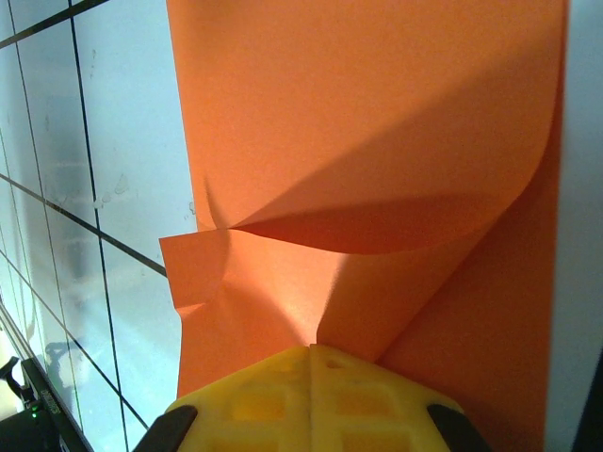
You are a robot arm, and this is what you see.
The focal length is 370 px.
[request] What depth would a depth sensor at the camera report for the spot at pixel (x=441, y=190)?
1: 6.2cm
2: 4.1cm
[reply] 1
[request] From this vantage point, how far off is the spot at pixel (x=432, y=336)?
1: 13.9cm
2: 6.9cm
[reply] 2
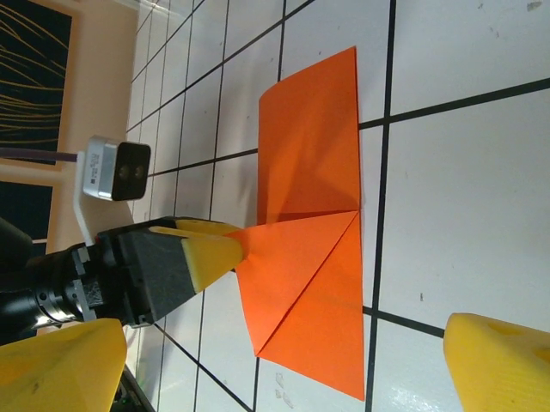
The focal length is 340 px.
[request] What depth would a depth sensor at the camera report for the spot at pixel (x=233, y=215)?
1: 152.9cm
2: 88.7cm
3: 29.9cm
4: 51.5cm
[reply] 3
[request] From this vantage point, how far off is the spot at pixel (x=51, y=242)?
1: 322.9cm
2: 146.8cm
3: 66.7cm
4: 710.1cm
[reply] 3
